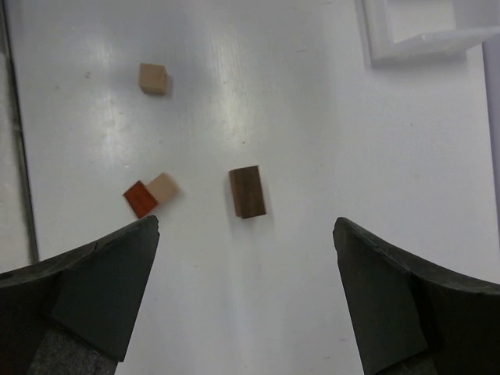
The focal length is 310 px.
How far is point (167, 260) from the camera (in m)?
0.415
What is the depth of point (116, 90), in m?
0.405
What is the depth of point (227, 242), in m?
0.429
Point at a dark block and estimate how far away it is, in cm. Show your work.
Pixel: (246, 191)
Opposite edges: (243, 168), (251, 217)
Size in the image = √((251 − 243)² + (217 − 168)²) = 50 px
Physical size ≈ 5.9 cm
Depth = focal length × physical size ÷ size in the image = 310 × 5.9 ÷ 50 = 36.6 cm
